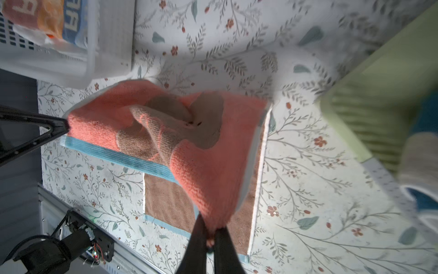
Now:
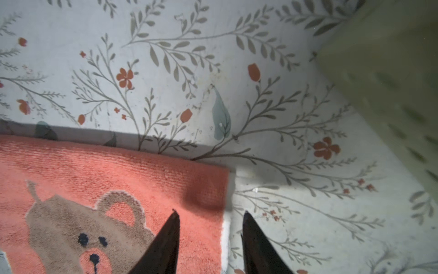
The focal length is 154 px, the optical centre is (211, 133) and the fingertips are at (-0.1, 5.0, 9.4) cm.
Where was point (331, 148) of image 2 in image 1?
[322, 141]
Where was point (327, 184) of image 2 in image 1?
[321, 159]
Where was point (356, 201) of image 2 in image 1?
[336, 170]
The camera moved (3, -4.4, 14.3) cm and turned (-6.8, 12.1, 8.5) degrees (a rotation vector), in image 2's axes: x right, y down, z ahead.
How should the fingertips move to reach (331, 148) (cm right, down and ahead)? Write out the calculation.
In image 1: (322, 141)
Lens distortion: small
Without the rotation = (322, 141) rotated by (6.8, -12.1, -8.5) degrees = (278, 110)
Shift in x = 278 - 331 = -53 px
Pixels from centre = 278 - 211 = 67 px
Depth = (focal length * move right - pixels from centre * move ahead) / shift = (154 * 3 - 67 * 14.3) / (-53) = (462 - 958.1) / (-53) = -496.1 / (-53) = 9.4 cm
Right of the camera = (x - centre x) * depth / focal length = (331 - 211) * 9.4 / 154 = 7.3 cm
Down from the camera = (y - centre y) * depth / focal length = (148 - 133) * 9.4 / 154 = 0.9 cm
From the fingertips = (right, down, depth) - fingertips = (7.3, 0.9, 9.4) - (-0.1, 5.0, 9.4) = (7.4, -4.1, 0.0) cm
Is that point where the fingertips would close? no
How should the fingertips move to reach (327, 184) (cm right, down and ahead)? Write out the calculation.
In image 1: (321, 159)
Lens distortion: small
Without the rotation = (321, 159) rotated by (6.8, -12.1, -8.5) degrees = (278, 126)
Shift in y = 126 - 184 = -58 px
Pixels from centre = 126 - 133 = -7 px
Depth = (focal length * move down - pixels from centre * move ahead) / shift = (154 * (-4.4) - (-7) * 14.3) / (-58) = (-677.6 - (-100.1)) / (-58) = -577.5 / (-58) = 10.0 cm
Right of the camera ≈ 7.6 cm
Down from the camera ≈ 3.1 cm
From the fingertips = (right, down, depth) - fingertips = (7.6, 3.1, 10.0) - (-0.1, 5.0, 9.4) = (7.7, -1.9, 0.6) cm
Is that point where the fingertips would close? no
